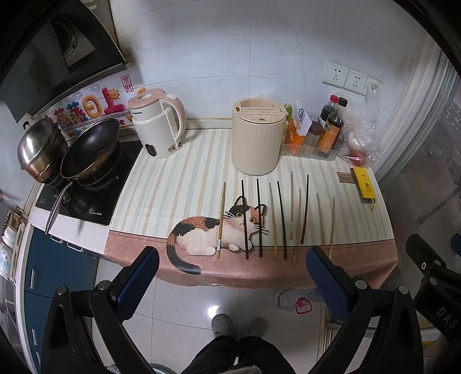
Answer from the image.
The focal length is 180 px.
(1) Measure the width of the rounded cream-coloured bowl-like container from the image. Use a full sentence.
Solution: The rounded cream-coloured bowl-like container is approximately 13.1cm in width.
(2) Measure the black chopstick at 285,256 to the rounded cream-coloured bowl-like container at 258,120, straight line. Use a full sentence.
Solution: The vector from the black chopstick at 285,256 to the rounded cream-coloured bowl-like container at 258,120 has a length of 34.0cm.
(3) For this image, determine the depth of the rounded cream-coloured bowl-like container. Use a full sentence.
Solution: From the lens, the rounded cream-coloured bowl-like container is about 39.4cm away.
